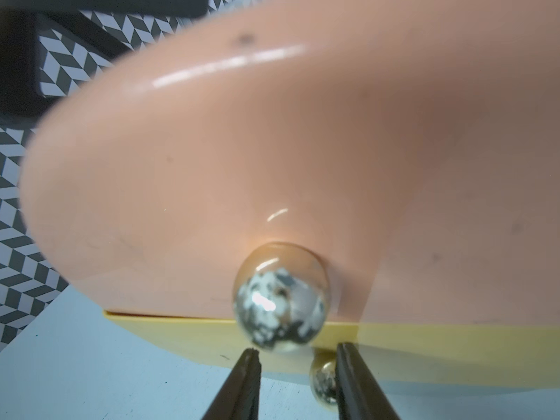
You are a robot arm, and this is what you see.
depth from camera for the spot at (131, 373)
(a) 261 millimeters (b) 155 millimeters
(a) 261 millimeters
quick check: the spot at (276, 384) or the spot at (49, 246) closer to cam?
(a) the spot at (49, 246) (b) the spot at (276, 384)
(a) the spot at (49, 246)
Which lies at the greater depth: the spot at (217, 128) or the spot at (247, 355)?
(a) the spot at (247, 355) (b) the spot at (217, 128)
(a) the spot at (247, 355)
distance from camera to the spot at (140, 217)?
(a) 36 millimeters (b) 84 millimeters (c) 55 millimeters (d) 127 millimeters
(c) 55 millimeters
